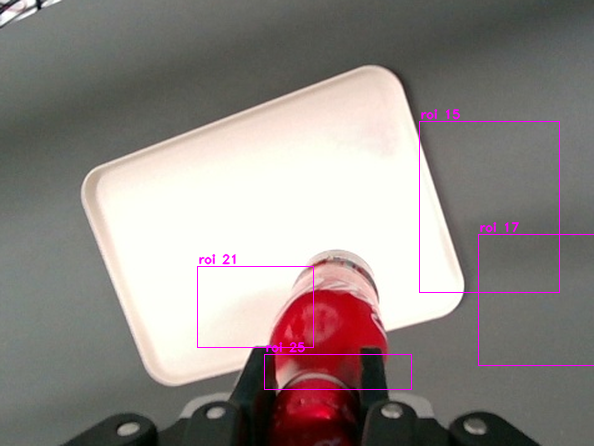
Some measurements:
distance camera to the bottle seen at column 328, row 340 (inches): 6.5
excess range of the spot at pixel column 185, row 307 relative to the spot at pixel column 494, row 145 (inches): 4.2
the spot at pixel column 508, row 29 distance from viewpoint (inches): 17.2
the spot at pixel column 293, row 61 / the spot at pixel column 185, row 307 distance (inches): 11.7
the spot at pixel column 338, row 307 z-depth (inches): 6.9
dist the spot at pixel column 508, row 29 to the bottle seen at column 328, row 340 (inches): 15.8
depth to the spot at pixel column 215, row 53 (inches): 20.0
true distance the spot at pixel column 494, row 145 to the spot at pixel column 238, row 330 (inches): 13.3
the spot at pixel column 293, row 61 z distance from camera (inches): 19.3
